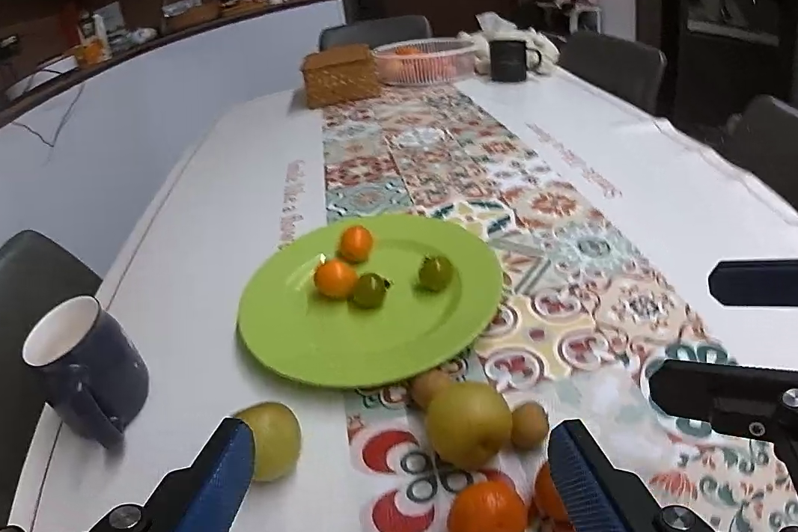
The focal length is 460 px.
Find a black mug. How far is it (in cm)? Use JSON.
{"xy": [92, 371], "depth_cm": 27.3}
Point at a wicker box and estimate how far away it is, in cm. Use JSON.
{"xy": [341, 74], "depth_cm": 87.4}
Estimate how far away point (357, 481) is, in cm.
26.2
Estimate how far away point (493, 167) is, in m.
0.570
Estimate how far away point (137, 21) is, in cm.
166.8
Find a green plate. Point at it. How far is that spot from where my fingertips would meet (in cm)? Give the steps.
Where the fingertips would meet: at (400, 424), depth ≈ 13.1 cm
Green plate: at (317, 340), depth ≈ 35.3 cm
Ahead = object depth - fingertip depth = 35.3 - 13.1 = 22.2 cm
Right of the fingertips ≈ -6.5 cm
Down from the fingertips ≈ -0.7 cm
Straight-line distance = sqrt(ahead^2 + right^2 + down^2) = sqrt(22.2^2 + (-6.5)^2 + (-0.7)^2) = 23.1 cm
